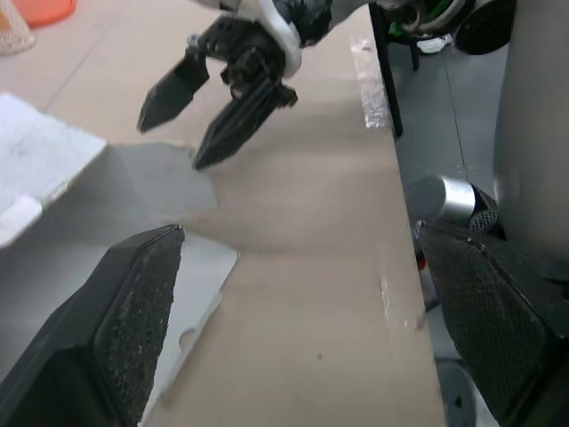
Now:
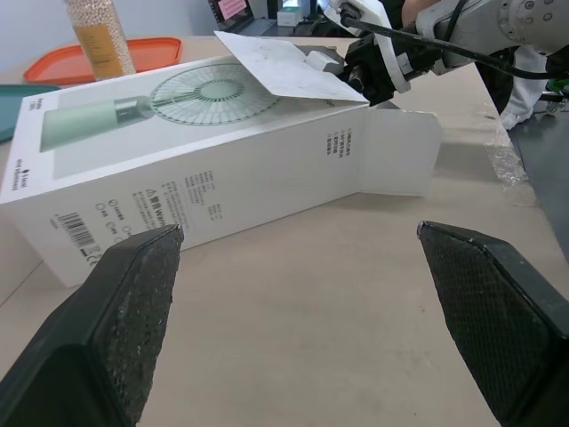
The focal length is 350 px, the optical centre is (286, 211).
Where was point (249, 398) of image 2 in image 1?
hidden
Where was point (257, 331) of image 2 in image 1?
hidden
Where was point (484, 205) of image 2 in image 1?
[344, 131]
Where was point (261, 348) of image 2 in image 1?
hidden
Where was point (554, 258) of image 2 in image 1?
[389, 168]
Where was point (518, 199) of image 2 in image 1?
[374, 124]
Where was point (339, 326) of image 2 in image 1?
[214, 237]
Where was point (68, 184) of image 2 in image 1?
out of view
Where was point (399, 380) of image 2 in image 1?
[255, 268]
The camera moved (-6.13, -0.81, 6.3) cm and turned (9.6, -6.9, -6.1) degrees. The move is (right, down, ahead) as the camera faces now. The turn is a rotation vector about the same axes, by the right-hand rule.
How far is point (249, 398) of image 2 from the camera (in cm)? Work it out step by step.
In image 1: hidden, so can't triangulate
Estimated depth: about 18.6 cm
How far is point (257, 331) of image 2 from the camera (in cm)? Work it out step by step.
In image 1: hidden, so can't triangulate
Estimated depth: about 21.6 cm
